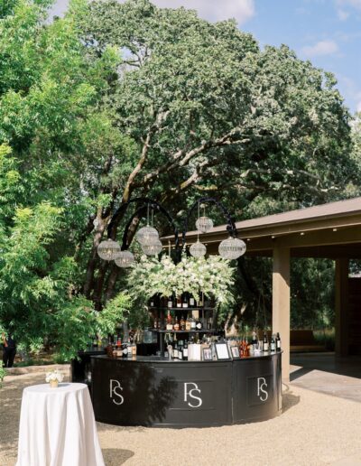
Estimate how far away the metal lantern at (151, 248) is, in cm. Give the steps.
Edge pixels: (141, 247), (162, 247)
Actual size ≈ 32.1 cm
Size in the image = 162 − 141 = 21 px
Focal length ≈ 660 px
Distance from the camera = focal length × actual size / size in the image = 660 × 32.1 / 21 = 1008.9 cm
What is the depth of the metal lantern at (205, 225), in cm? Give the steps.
Edge pixels: (195, 224), (213, 224)
Actual size ≈ 32.7 cm
Size in the image = 213 − 195 = 18 px
Distance from the camera = focal length × actual size / size in the image = 660 × 32.7 / 18 = 1199.0 cm
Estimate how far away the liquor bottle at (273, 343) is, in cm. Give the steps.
Edge pixels: (273, 334), (273, 352)
Actual size ≈ 27.1 cm
Size in the image = 352 − 334 = 18 px
Distance from the camera = focal length × actual size / size in the image = 660 × 27.1 / 18 = 993.7 cm
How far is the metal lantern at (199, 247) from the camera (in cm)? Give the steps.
Edge pixels: (192, 244), (204, 256)
Actual size ≈ 30.1 cm
Size in the image = √((204 − 192)² + (256 − 244)²) = 17 px
Distance from the camera = focal length × actual size / size in the image = 660 × 30.1 / 17 = 1168.6 cm
